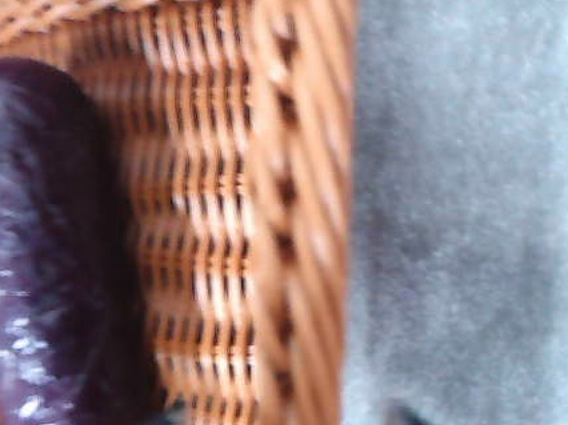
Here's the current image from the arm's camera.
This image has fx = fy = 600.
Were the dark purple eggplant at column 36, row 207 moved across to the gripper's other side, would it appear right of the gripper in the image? yes
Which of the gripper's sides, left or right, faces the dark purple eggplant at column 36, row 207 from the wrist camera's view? left
